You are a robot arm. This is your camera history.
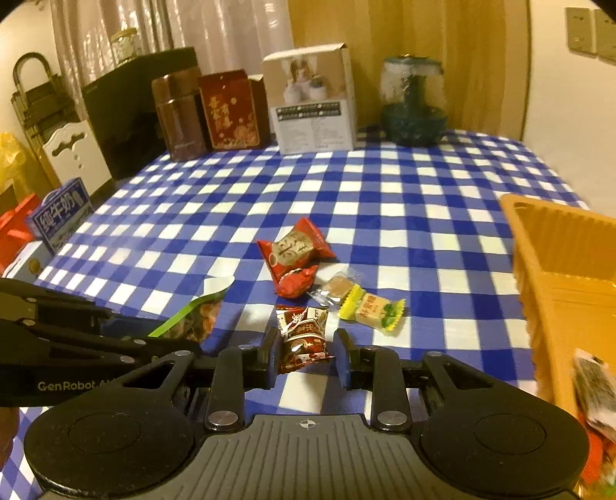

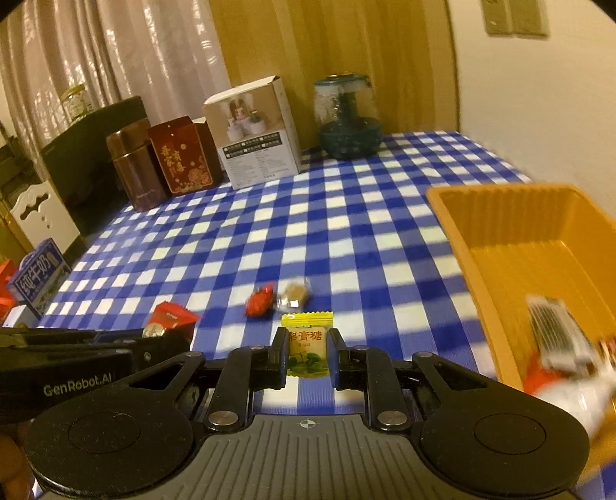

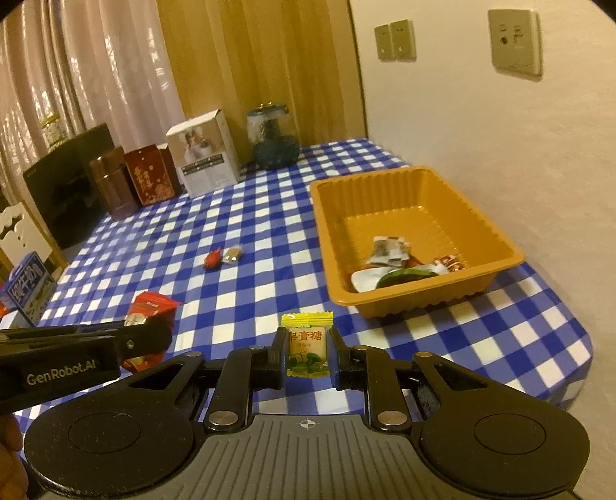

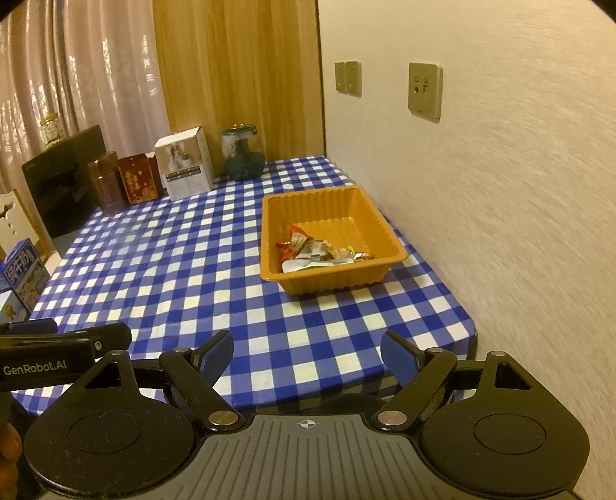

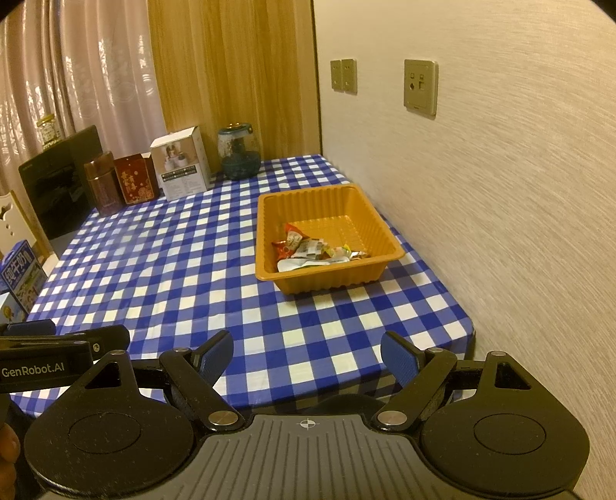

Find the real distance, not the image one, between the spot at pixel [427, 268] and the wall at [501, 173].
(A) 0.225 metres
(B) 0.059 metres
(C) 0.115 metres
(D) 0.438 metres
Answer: A
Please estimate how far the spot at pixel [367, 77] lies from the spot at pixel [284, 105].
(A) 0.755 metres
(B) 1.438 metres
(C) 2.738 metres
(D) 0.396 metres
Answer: D
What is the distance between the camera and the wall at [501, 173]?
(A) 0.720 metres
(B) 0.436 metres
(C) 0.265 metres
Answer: C
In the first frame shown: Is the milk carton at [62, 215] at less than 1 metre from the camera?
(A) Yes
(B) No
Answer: A
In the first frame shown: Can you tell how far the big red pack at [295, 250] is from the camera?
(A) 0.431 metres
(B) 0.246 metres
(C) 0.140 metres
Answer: B
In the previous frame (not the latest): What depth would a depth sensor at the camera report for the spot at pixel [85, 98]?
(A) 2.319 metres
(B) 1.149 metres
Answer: B
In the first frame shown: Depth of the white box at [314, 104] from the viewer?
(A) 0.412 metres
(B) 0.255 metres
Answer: A
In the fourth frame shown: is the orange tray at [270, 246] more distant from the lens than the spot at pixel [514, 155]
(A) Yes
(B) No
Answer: A
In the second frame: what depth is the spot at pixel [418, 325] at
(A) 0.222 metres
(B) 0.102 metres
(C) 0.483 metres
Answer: A
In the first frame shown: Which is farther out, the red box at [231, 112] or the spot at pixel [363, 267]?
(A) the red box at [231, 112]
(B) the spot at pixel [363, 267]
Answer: A
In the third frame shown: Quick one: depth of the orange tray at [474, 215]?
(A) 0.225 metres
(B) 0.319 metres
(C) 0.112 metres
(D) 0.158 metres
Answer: B
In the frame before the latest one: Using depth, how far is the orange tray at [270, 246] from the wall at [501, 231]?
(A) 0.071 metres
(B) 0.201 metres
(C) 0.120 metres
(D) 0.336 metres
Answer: D
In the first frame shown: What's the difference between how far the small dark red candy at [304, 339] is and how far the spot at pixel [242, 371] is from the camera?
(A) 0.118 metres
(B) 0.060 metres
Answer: B
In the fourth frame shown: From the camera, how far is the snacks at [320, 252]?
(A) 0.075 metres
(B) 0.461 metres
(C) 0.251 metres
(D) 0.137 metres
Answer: B
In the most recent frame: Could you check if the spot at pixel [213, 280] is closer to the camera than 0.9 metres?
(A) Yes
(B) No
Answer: A
